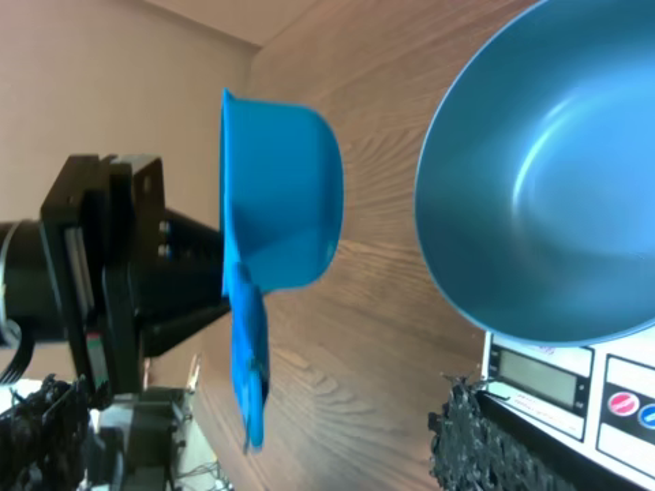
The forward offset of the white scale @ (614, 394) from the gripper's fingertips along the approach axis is 11 cm.
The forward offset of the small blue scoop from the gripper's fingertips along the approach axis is 10 cm.
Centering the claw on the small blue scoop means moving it 0 cm to the right and 3 cm up.
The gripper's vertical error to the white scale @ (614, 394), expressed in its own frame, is 10 cm down.
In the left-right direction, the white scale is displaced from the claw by 19 cm to the right.
